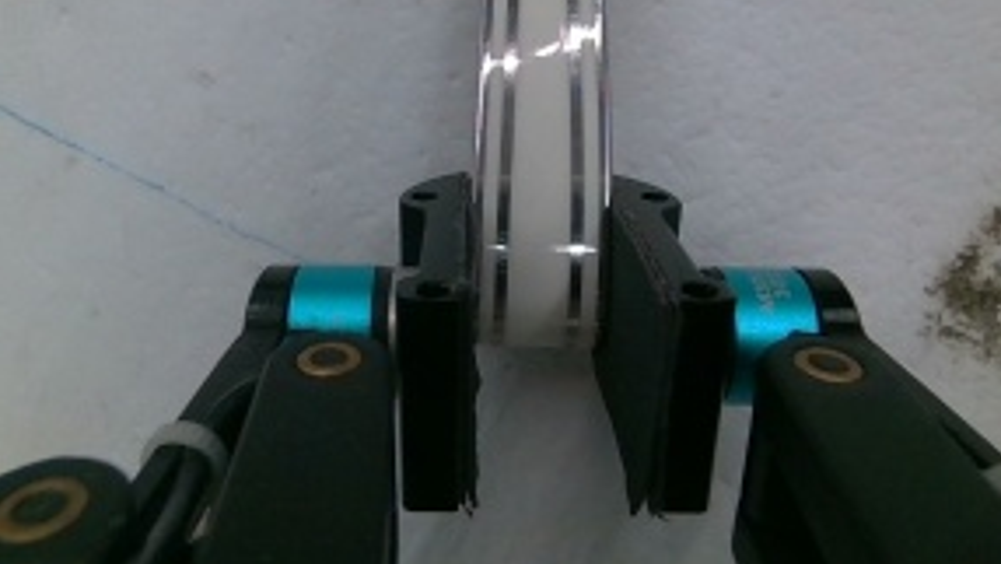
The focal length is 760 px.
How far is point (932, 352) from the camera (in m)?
0.105
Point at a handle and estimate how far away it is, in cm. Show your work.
Pixel: (540, 134)
Edge pixels: (481, 64), (607, 64)
Apparent span = 607 - 481 = 126 px
True span ≈ 1.5 cm
Depth = focal length * true span / apparent span = 760 * 1.5 / 126 = 9.0 cm
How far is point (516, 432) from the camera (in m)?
0.114
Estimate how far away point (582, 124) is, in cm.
8.8
